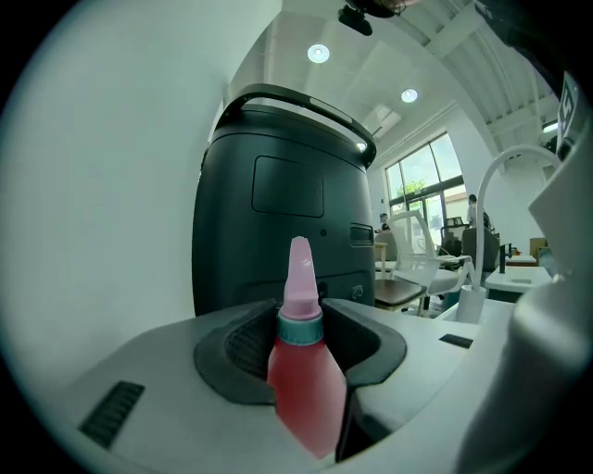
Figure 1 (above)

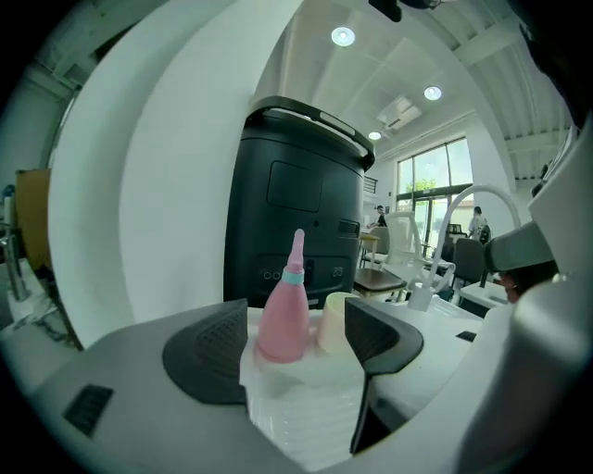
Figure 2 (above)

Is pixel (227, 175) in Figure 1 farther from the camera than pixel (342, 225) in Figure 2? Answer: no
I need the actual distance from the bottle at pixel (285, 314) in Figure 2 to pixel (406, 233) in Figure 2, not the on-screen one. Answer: 42.1 in
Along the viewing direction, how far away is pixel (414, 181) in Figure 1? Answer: 167.7 in
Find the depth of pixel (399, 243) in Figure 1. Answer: 39.8 in
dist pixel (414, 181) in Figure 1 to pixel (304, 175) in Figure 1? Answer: 248.3 in
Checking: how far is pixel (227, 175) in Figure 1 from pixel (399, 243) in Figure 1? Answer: 49.5 in
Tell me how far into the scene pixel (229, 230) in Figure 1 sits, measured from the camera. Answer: 9.3 in
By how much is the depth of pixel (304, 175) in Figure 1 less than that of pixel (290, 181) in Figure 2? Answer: 2.8 in
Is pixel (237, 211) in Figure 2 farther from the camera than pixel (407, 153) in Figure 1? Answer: no
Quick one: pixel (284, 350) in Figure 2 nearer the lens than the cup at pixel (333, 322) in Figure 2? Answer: yes
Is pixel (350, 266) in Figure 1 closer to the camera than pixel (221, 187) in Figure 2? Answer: no
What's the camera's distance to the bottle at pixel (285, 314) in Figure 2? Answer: 7.2 in
